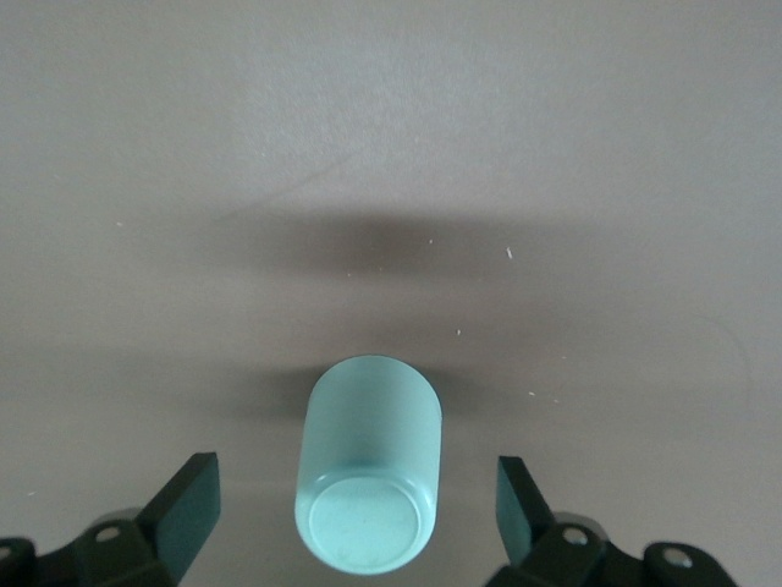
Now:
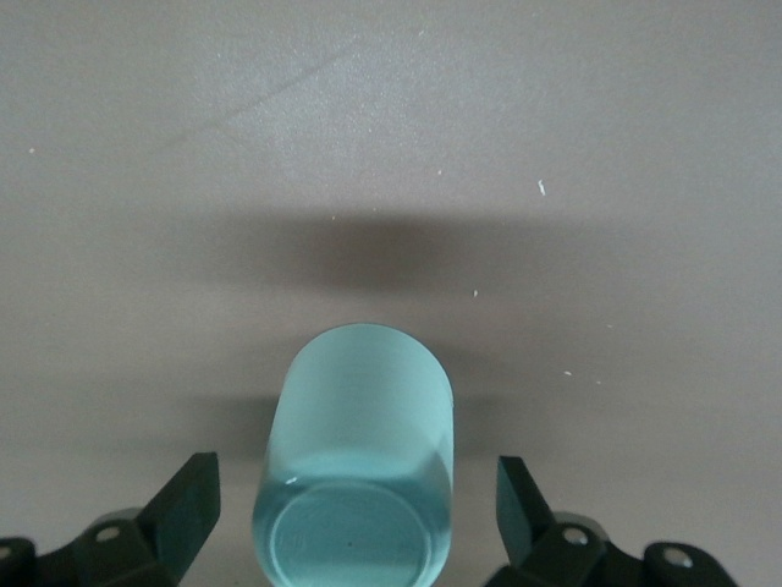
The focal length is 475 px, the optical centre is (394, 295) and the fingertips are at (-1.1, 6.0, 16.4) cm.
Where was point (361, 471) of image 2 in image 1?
[373, 471]
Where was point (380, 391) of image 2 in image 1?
[386, 413]
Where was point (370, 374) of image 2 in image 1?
[379, 400]
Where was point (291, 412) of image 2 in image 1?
[318, 430]
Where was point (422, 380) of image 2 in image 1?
[417, 402]
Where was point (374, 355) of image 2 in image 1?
[381, 383]
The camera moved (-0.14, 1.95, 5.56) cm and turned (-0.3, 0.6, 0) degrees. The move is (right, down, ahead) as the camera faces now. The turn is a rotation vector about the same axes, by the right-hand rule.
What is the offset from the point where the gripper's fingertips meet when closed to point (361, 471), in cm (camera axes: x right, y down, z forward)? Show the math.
Same point in image 1: (373, 471)
Lens distortion: small
Corrected for the turn = (373, 471) rotated by (0.3, -0.6, 0) degrees = (368, 468)
Shift in x = 368 - 361 = 7 px, too small to triangulate
Estimated depth ≈ 11.5 cm
Right of the camera = (x - centre x) · depth / focal length = (361 - 394) · 11.5 / 475 = -0.8 cm
Down from the camera = (y - centre y) · depth / focal length = (471 - 295) · 11.5 / 475 = 4.3 cm
From the fingertips = (right, down, depth) - fingertips = (-0.8, 4.3, 11.5) - (-1.1, 6.0, 16.4) = (0.3, -1.7, -4.9) cm
Between the fingers? no
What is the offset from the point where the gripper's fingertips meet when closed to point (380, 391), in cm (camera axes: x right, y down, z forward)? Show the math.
Same point in image 1: (386, 413)
Lens distortion: small
Corrected for the turn = (386, 413) rotated by (0.3, -0.6, 0) degrees = (381, 410)
Shift in y = 410 - 391 = 19 px
Pixels from centre = 410 - 295 = 115 px
Depth = (focal length · move down - pixels from centre · move ahead) / shift = (475 · 1.95 - 115 · 5.56) / 19 = (926.25 - 639.4) / 19 = 286.85 / 19 = 15.1 cm
Right of the camera = (x - centre x) · depth / focal length = (380 - 394) · 15.1 / 475 = -0.4 cm
Down from the camera = (y - centre y) · depth / focal length = (391 - 295) · 15.1 / 475 = 3.1 cm
From the fingertips = (right, down, depth) - fingertips = (-0.4, 3.1, 15.1) - (-1.1, 6.0, 16.4) = (0.7, -2.9, -1.3) cm
Between the fingers? no
